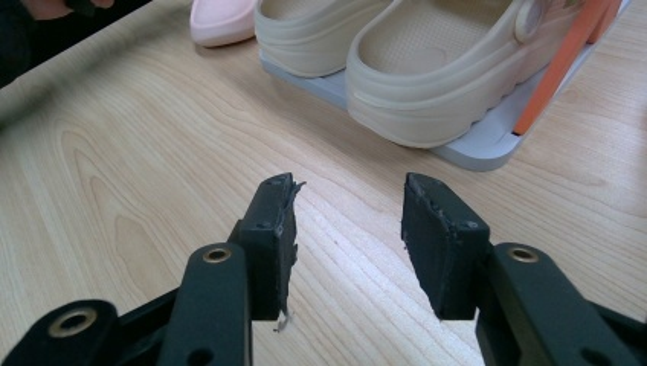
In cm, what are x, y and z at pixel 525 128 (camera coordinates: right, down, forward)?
(12.5, -3.3, 20.2)

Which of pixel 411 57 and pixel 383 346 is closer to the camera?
pixel 383 346

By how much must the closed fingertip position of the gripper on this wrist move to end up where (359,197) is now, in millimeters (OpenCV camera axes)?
(15, 3, 105)

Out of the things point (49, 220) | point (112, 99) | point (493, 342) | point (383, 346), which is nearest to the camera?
point (493, 342)

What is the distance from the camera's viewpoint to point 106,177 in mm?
275

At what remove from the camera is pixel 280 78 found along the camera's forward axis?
30.6 cm

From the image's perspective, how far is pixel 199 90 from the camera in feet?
1.049

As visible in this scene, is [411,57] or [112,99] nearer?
[411,57]

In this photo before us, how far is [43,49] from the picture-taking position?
43.7cm

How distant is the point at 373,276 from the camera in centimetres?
18.5

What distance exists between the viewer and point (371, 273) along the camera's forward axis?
0.187 metres

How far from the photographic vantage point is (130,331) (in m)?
0.062

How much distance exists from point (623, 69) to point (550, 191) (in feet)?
0.411

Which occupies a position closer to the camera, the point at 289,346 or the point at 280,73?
the point at 289,346

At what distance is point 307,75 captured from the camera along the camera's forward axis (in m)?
0.274

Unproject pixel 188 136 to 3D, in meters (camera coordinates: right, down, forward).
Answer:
(-0.115, -0.040, 0.284)

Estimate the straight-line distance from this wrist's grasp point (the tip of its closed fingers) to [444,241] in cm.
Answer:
4.2

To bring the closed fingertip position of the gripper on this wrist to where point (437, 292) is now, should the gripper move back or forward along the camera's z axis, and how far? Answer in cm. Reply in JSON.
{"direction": "back", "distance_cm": 3.1}

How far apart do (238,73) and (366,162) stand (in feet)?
0.561

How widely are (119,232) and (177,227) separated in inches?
1.84

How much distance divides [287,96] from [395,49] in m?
0.104

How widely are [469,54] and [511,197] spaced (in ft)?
0.287

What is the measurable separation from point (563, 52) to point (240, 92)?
0.243m

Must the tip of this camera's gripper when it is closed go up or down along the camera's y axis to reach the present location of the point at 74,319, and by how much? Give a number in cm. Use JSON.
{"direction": "down", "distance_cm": 1.7}

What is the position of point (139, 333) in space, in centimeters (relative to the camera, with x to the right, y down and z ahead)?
(-3.5, 2.9, 6.3)

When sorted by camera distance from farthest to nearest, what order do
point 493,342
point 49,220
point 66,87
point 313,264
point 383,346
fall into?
point 66,87 > point 49,220 > point 313,264 > point 383,346 > point 493,342

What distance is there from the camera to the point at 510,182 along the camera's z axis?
20.3 centimetres
